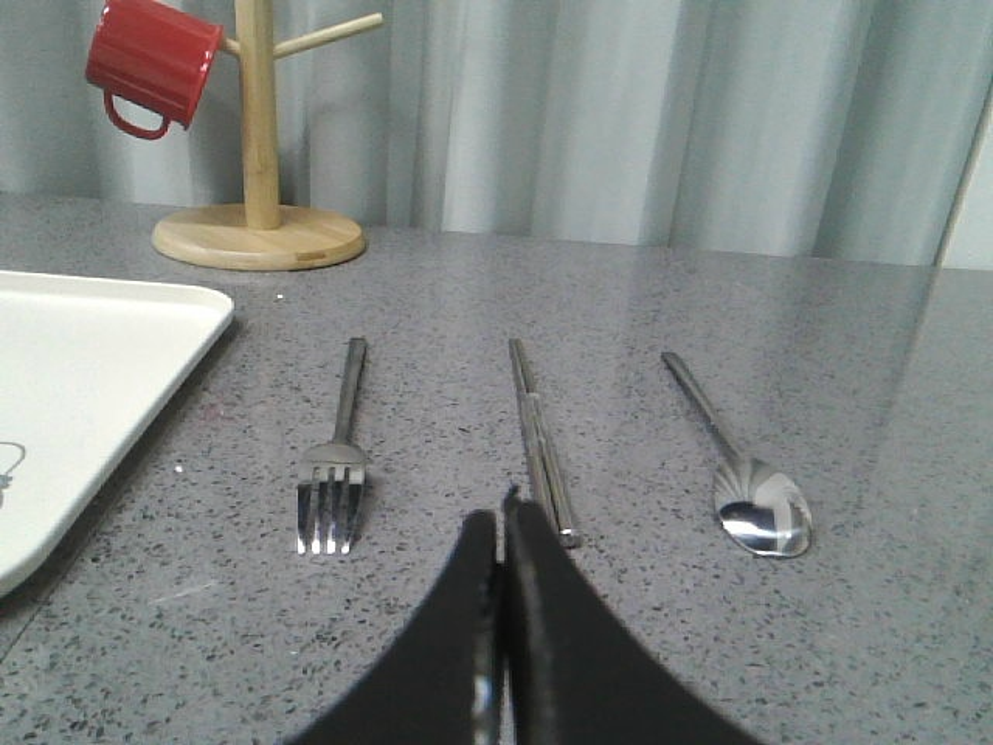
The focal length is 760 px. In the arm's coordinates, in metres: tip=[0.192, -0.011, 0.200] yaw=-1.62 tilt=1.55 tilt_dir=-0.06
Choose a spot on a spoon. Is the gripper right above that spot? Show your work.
Spoon: at (764, 512)
Where the gripper would land: below the picture
Error right in the picture ≈ 0.105 m
Error up in the picture ≈ 0.153 m
Picture right, in the arm's axes = (cos(yaw), sin(yaw)) = (cos(-1.62), sin(-1.62)) = (-0.049, -0.999)
Picture up, in the arm's axes = (-sin(yaw), cos(yaw)) = (0.999, -0.049)
Move = error right * picture right + error up * picture up = 0.105 * (-0.049, -0.999) + 0.153 * (0.999, -0.049) = (0.148, -0.112) m
New position = tip + move = (0.192, -0.011) + (0.148, -0.112) = (0.340, -0.123) m
Length of the move = sqrt(0.148^2 + (-0.112)^2) = 0.186 m
Lined up (within 0.02 m)? 0.186 >= 0.02, so no
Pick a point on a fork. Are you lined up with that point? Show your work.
Fork: at (332, 472)
Where the gripper would land: below the picture
Error right in the picture ≈ -0.058 m
Error up in the picture ≈ 0.149 m
Picture right, in the arm's axes = (cos(yaw), sin(yaw)) = (cos(-1.62), sin(-1.62)) = (-0.049, -0.999)
Picture up, in the arm's axes = (-sin(yaw), cos(yaw)) = (0.999, -0.049)
Move = error right * picture right + error up * picture up = -0.058 * (-0.049, -0.999) + 0.149 * (0.999, -0.049) = (0.152, 0.051) m
New position = tip + move = (0.192, -0.011) + (0.152, 0.051) = (0.344, 0.040) m
Length of the move = sqrt(0.152^2 + 0.051^2) = 0.160 m
Lined up (within 0.02 m)? 0.160 >= 0.02, so no
